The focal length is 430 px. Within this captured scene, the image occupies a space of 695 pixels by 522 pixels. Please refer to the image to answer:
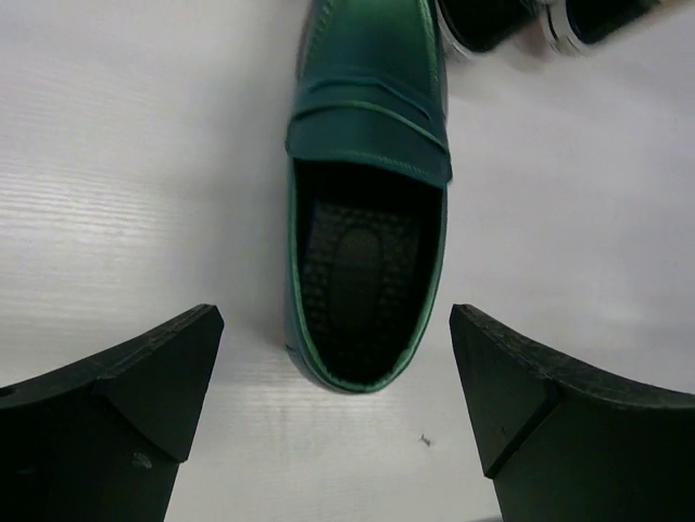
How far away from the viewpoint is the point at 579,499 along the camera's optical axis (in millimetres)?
73

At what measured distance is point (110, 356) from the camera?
9.7cm

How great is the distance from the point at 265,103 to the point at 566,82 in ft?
1.005

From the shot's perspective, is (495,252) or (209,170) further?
(495,252)

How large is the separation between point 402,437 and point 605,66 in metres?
0.423

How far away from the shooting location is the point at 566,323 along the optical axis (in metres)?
0.406

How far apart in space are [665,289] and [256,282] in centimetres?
46.5

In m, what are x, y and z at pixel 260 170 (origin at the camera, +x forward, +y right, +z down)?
(0.280, -0.060, -0.064)

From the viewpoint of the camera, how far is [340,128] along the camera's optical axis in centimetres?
22.2

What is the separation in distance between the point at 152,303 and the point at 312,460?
151mm

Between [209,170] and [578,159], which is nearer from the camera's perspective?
[209,170]

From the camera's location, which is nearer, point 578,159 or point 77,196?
point 77,196

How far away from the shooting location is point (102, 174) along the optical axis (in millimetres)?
240

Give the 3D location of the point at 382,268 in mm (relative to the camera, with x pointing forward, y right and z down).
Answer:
(274, 21, 1)

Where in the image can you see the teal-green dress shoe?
(369, 163)

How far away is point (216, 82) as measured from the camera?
268mm

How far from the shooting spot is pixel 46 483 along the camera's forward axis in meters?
0.067

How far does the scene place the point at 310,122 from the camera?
0.753 ft
